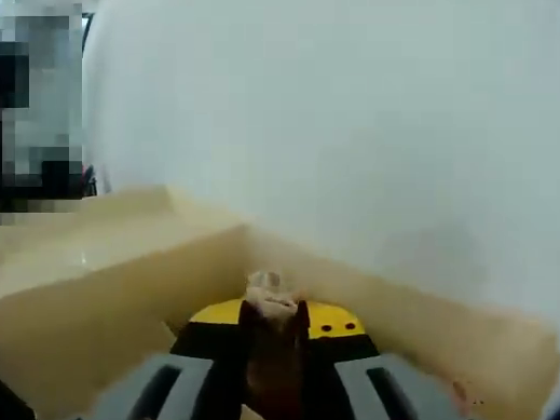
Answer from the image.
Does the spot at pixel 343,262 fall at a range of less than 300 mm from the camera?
Yes
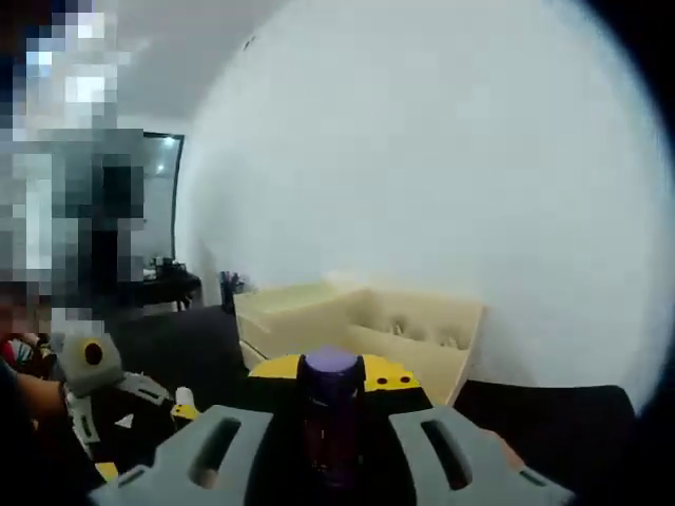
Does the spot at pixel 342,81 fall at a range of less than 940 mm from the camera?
Yes
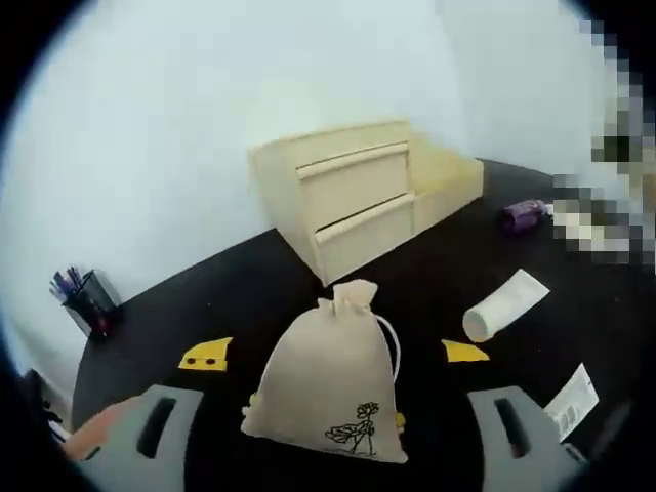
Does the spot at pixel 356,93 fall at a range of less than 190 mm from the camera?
No
